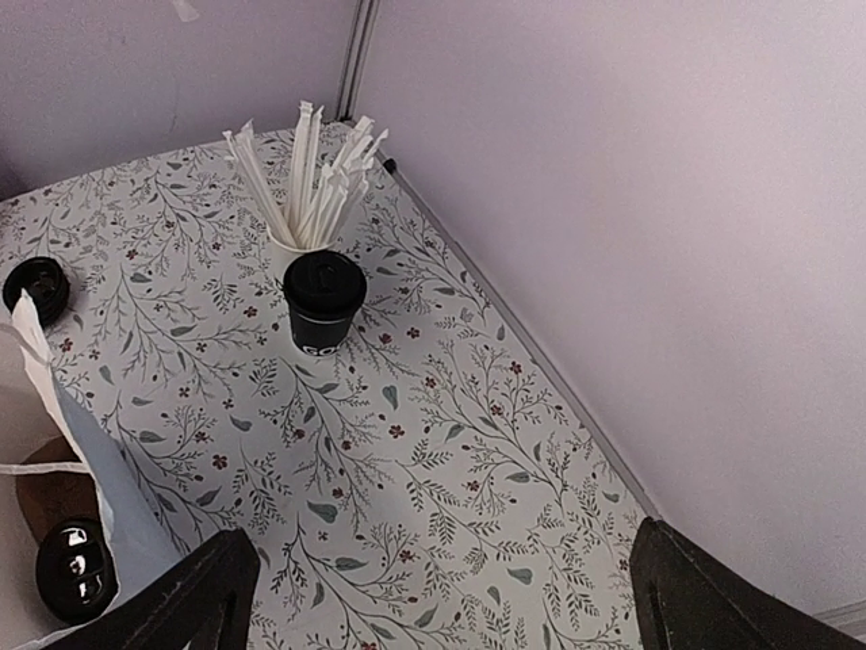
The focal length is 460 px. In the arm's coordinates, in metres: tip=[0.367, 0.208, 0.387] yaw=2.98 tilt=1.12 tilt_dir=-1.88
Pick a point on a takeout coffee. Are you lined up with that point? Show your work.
Takeout coffee: at (322, 301)
Spot straight below the gripper: (330, 606)
Offset right in the image ≈ -0.041 m
Offset up in the image ≈ 0.276 m
Image right, in the arm's axes = (cos(yaw), sin(yaw)) = (cos(2.98), sin(2.98)) = (-0.987, 0.161)
Image up, in the arm's axes = (-sin(yaw), cos(yaw)) = (-0.161, -0.987)
Move = offset right × image right + offset up × image up = -0.041 × (-0.987, 0.161) + 0.276 × (-0.161, -0.987) = (-0.004, -0.279) m
Target = tip + move = (0.367, 0.208) + (-0.004, -0.279) = (0.363, -0.071) m
Length of the move = √((-0.004)² + (-0.279)²) = 0.279 m
Lined up (within 0.02 m)? 0.279 ≥ 0.02, so no
